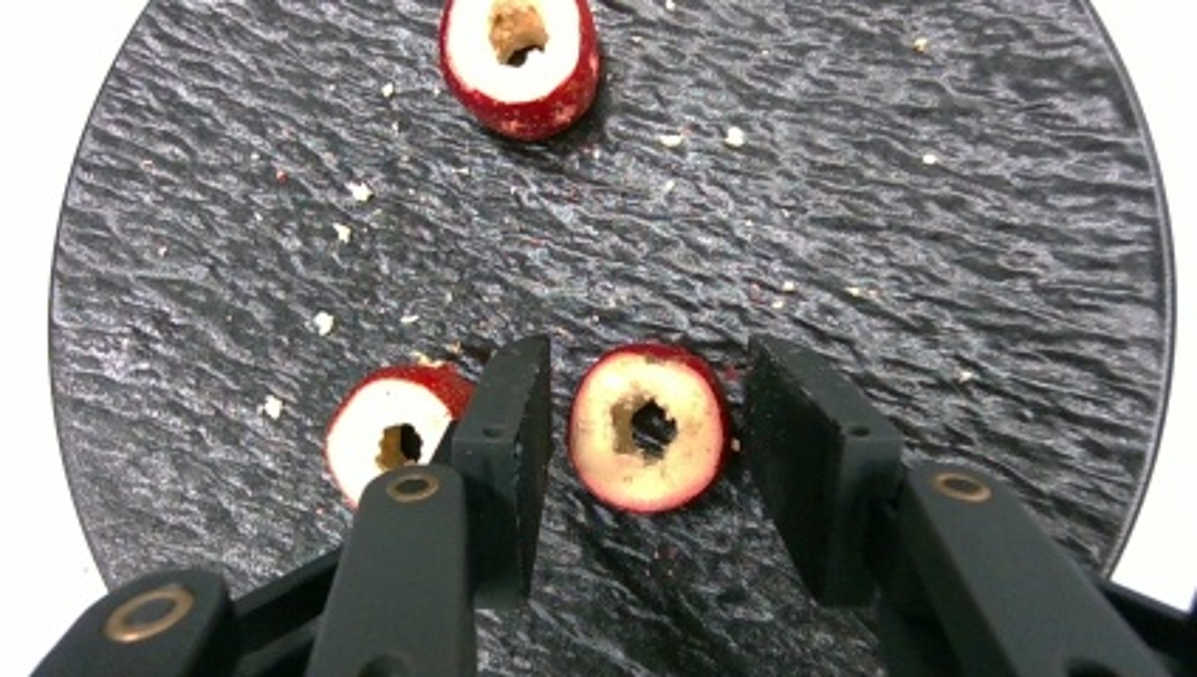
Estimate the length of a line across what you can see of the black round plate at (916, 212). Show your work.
Actual span ≈ 20.6 cm
Opposite edges: (52, 338), (1167, 338)
Apparent span = 1167 - 52 = 1115 px
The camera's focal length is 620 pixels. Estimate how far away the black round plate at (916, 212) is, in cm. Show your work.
Depth = focal length * actual span / apparent span = 620 * 20.6 / 1115 = 11.5 cm
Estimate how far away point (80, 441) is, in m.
0.128
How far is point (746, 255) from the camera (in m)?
0.117
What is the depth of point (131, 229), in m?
0.133
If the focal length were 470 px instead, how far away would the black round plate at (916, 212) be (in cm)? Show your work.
Depth = focal length * actual span / apparent span = 470 * 20.6 / 1115 = 8.7 cm
